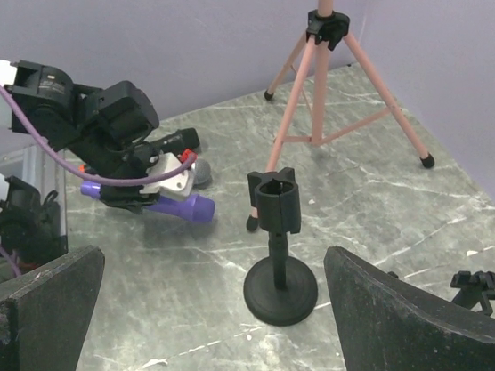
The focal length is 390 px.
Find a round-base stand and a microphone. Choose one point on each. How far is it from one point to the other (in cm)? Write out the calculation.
Round-base stand: at (283, 306), depth: about 55.4 cm
Microphone: at (194, 210), depth: about 62.6 cm
Difference in the image plane: about 19.1 cm
Depth difference = 62.6 - 55.4 = 7.2 cm
Distance = sqrt(difference in the image plane^2 + depth difference^2) = sqrt(19.1^2 + 7.2^2) = 20.4 cm
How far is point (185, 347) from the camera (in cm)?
55.2
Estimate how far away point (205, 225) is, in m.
0.68
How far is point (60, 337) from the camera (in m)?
0.12
